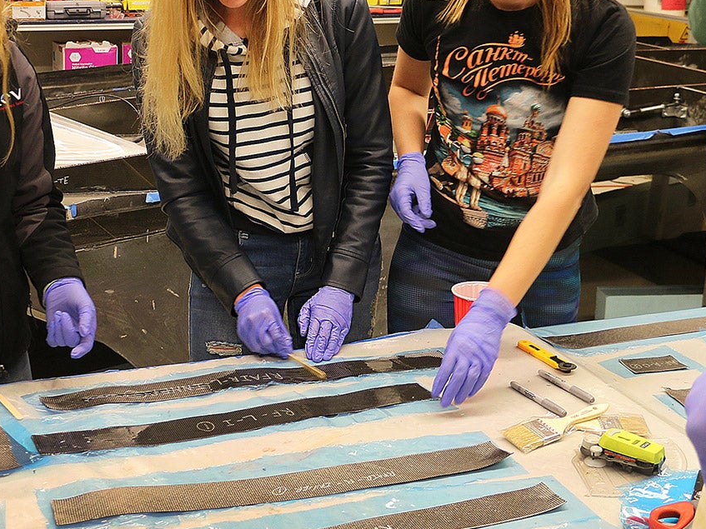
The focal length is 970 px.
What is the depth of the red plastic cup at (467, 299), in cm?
163.8
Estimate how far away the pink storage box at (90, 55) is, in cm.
460.2
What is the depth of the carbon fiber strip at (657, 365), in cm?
157.9
